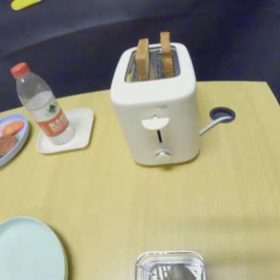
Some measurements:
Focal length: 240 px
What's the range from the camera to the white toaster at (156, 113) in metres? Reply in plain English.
The white toaster at (156, 113) appears at a camera distance of 0.333 meters.

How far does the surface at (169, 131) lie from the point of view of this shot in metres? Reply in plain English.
From the lens, the surface at (169, 131) is about 0.358 meters away.

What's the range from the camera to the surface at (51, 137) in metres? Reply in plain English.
Looking through the camera, the surface at (51, 137) is about 0.520 meters away.

